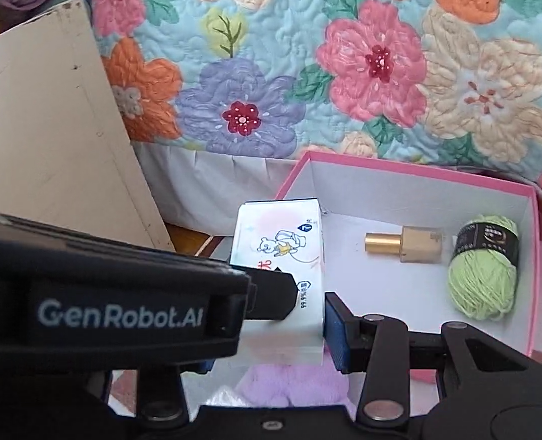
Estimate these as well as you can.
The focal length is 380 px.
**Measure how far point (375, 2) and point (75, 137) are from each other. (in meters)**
0.364

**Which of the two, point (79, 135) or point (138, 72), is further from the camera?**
point (138, 72)

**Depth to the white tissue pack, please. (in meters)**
0.156

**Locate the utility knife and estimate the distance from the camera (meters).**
not in the image

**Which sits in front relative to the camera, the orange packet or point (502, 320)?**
not in the image

